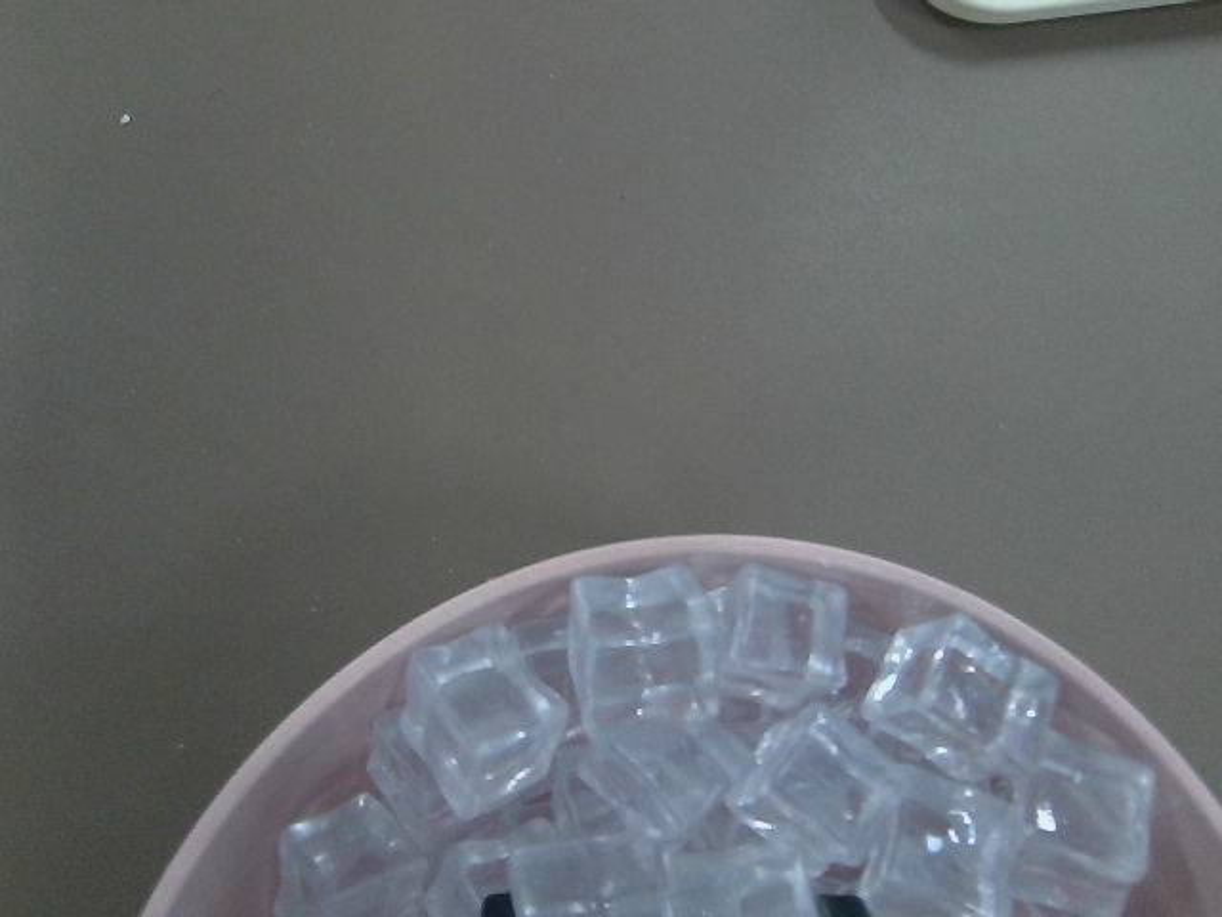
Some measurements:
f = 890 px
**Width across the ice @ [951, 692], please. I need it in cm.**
3.1 cm

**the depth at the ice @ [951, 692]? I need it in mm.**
160 mm

